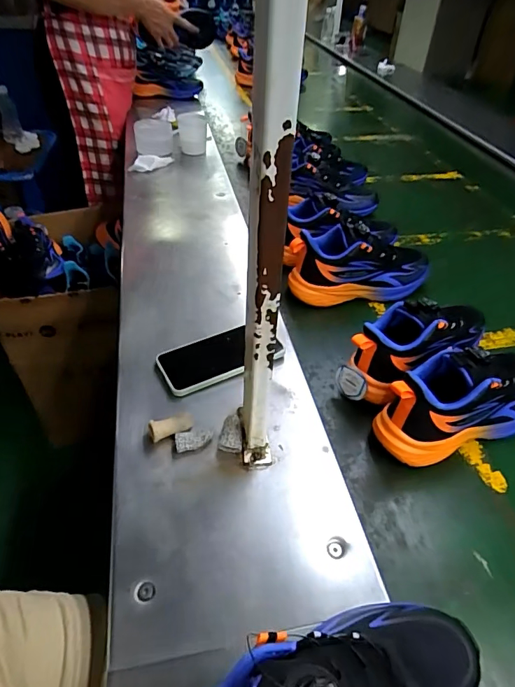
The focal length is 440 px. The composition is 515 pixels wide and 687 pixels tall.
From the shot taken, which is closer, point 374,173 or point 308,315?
point 308,315

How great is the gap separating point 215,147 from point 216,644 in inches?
45.27

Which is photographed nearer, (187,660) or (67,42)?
(187,660)

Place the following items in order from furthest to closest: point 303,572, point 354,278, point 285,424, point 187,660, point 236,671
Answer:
point 354,278
point 285,424
point 303,572
point 187,660
point 236,671

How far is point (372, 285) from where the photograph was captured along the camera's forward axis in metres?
0.716

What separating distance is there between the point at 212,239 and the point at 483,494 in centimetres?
59.9

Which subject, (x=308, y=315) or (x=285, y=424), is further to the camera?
(x=308, y=315)

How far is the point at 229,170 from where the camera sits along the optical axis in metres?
1.126

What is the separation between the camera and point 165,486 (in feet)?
1.519

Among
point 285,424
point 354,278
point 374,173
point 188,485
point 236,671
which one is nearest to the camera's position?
point 236,671

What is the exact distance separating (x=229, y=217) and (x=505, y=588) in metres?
0.742

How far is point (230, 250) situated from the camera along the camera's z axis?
2.664 ft

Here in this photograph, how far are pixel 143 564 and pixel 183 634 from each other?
6.9 cm

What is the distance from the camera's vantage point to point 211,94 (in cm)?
152.2

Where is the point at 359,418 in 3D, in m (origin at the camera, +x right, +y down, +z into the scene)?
(0.129, 0.094, 0.560)

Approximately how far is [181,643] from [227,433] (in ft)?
0.651

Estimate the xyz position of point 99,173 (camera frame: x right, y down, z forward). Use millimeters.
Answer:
(-472, -510, 1328)

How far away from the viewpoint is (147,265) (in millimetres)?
773

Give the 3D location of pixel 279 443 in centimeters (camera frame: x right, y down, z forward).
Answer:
(2.5, 11.4, 50.4)

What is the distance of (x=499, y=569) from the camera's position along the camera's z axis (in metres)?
0.431

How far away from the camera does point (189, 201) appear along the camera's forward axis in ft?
3.088

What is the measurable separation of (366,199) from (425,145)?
1.628 ft

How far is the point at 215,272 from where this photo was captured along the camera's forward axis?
748mm
